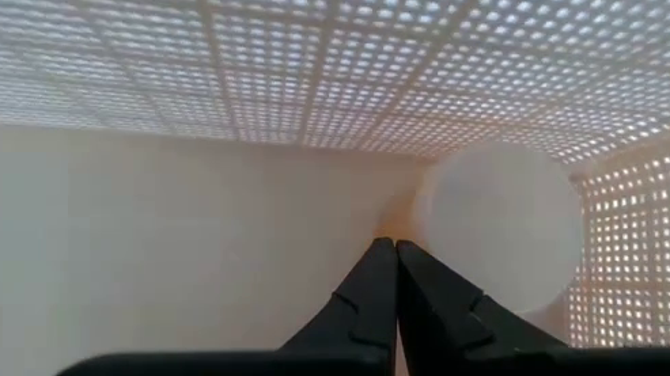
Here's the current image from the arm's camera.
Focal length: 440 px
the point at (4, 352) depth estimate (cm):
13.3
the point at (628, 84) depth (from camera) (cm):
10.3
direct distance the point at (124, 289)–the point at (4, 352) (cm):
3.6
the point at (87, 170)–the point at (352, 247) distance (cm):
8.8
distance camera to the point at (352, 247) (cm):
15.1
